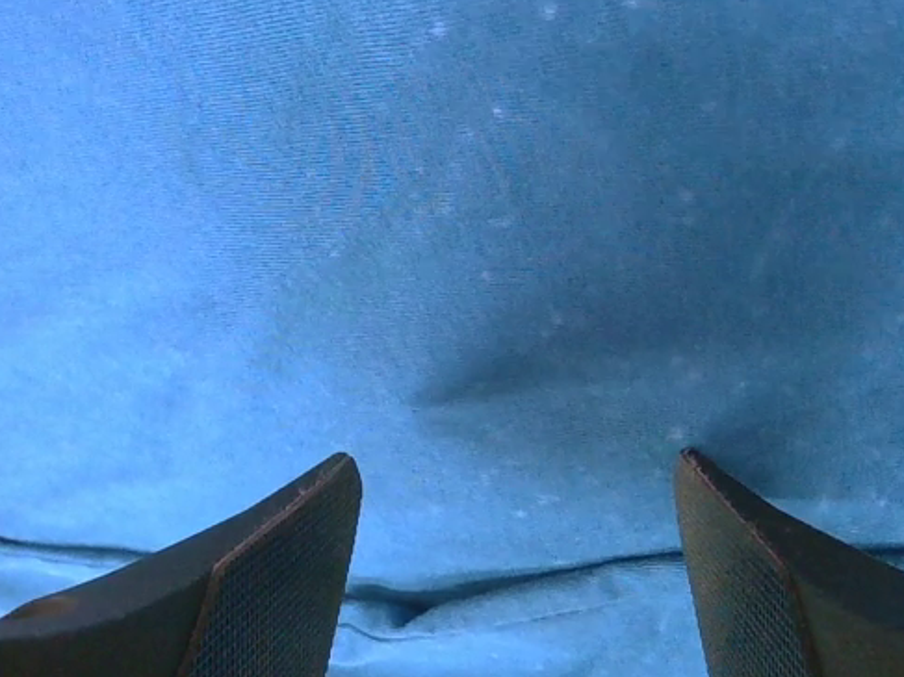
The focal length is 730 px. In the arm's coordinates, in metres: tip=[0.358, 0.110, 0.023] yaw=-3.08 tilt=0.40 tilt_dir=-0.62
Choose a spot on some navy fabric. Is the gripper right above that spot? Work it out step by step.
Navy fabric: pixel (507, 216)
Going straight down, the gripper lands at: (530, 436)
Error right in the image ≈ -0.003 m
Error up in the image ≈ 0.051 m
Image right, in the arm's axes = (cos(yaw), sin(yaw)) = (cos(-3.08), sin(-3.08)) = (-0.998, -0.062)
Image up, in the arm's axes = (-sin(yaw), cos(yaw)) = (0.062, -0.998)
Move = error right × image right + error up × image up = -0.003 × (-0.998, -0.062) + 0.051 × (0.062, -0.998) = (0.006, -0.051) m
Target = tip + move = (0.358, 0.110) + (0.006, -0.051) = (0.364, 0.059) m
Distance to move = √(0.006² + (-0.051)²) = 0.051 m
Lined up (within 0.02 m)? 0.051 ≥ 0.02, so no
